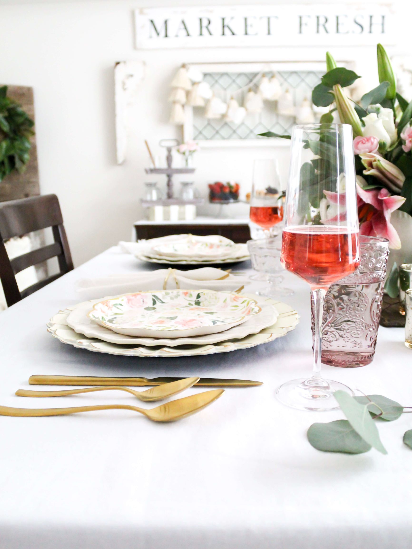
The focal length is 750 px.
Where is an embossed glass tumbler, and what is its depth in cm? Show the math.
Location: (355, 308)
Edges: (338, 365), (377, 237)
Size in pixels = √((377 − 338)² + (365 − 237)²) = 134 px
Real size ≈ 13.5 cm
Depth = focal length × real size / size in pixels = 750 × 13.5 / 134 = 75.6 cm
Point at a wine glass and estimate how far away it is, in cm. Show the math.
Location: (320, 237)
Edges: (311, 409), (324, 123)
Size in pixels = √((324 − 311)² + (409 − 123)²) = 286 px
Real size ≈ 25.0 cm
Depth = focal length × real size / size in pixels = 750 × 25.0 / 286 = 65.6 cm
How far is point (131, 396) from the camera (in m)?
0.678
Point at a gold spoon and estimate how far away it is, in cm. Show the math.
Location: (139, 395)
Edges: (16, 393), (199, 379)
Size in pixels = √((199 − 16)² + (393 − 379)²) = 184 px
Real size ≈ 16.1 cm
Depth = focal length × real size / size in pixels = 750 × 16.1 / 184 = 65.6 cm
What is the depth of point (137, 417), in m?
0.639
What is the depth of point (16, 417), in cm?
64.1
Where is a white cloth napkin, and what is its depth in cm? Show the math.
Location: (159, 281)
Edges: (75, 286), (244, 276)
Size in pixels = √((244 − 75)² + (286 − 276)²) = 169 px
Real size ≈ 22.8 cm
Depth = focal length × real size / size in pixels = 750 × 22.8 / 169 = 101.2 cm
